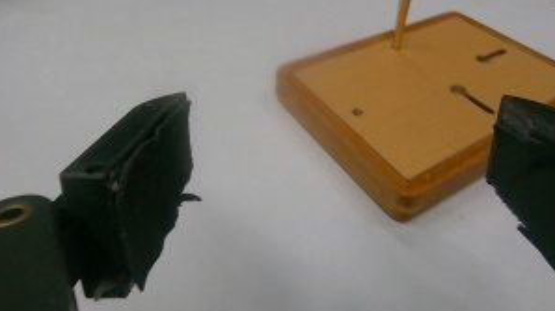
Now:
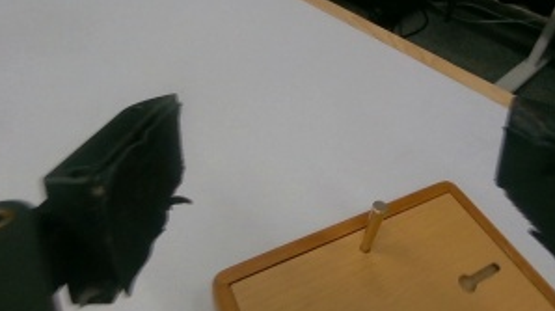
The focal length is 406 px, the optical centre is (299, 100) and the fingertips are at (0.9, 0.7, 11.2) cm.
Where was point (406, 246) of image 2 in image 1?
[430, 45]
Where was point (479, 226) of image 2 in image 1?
[485, 31]
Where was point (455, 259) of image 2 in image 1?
[471, 49]
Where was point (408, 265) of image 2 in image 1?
[434, 54]
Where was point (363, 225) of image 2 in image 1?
[391, 36]
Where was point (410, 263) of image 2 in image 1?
[435, 53]
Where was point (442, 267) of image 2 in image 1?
[461, 53]
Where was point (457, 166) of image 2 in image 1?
[459, 7]
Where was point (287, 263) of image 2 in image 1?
[335, 59]
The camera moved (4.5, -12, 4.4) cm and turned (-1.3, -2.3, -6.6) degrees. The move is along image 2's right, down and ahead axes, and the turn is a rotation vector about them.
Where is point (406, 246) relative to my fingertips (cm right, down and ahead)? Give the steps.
In image 1: (430, 45)
Lens distortion: small
Corrected for the turn = (430, 45) rotated by (1.3, 2.3, 6.6) degrees = (455, 51)
Parallax in y = 51 - 246 = -195 px
Pixels from centre = 51 - 100 = -49 px
Depth = (focal length * move down - pixels from centre * move ahead) / parallax = (406 * (-12) - (-49) * 4.4) / (-195) = (-4872 - (-215.6)) / (-195) = -4656.4 / (-195) = 23.9 cm
Right of the camera = (x - centre x) * depth / focal length = (406 - 299) * 23.9 / 406 = 6.3 cm
Down from the camera = (y - centre y) * depth / focal length = (246 - 100) * 23.9 / 406 = 8.6 cm
From the fingertips = (right, down, depth) - fingertips = (6.3, 8.6, 23.9) - (0.9, 0.7, 11.2) = (5.4, 7.9, 12.7) cm
Between the fingers? no
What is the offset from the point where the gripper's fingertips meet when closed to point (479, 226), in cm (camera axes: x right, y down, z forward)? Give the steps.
In image 1: (485, 31)
Lens distortion: small
Corrected for the turn = (485, 31) rotated by (1.3, 2.3, 6.6) degrees = (513, 43)
Parallax in y = 43 - 226 = -183 px
Pixels from centre = 43 - 100 = -57 px
Depth = (focal length * move down - pixels from centre * move ahead) / parallax = (406 * (-12) - (-57) * 4.4) / (-183) = (-4872 - (-250.8)) / (-183) = -4621.2 / (-183) = 25.3 cm
Right of the camera: about 11.3 cm
Down from the camera: about 7.9 cm
From the fingertips = (right, down, depth) - fingertips = (11.3, 7.9, 25.3) - (0.9, 0.7, 11.2) = (10.4, 7.2, 14.1) cm
Between the fingers? no
